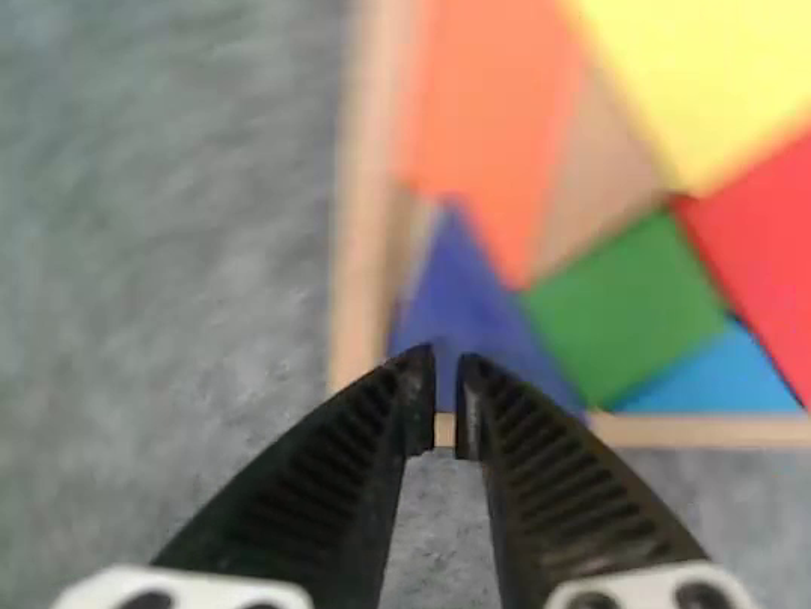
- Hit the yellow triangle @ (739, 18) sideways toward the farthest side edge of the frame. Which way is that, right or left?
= left
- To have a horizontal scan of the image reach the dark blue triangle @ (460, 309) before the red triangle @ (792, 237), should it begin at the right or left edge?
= left
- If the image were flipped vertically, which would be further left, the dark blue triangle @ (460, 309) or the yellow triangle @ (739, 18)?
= the dark blue triangle
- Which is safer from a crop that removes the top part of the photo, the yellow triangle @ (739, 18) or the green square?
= the green square
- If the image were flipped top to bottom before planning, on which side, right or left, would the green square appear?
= right
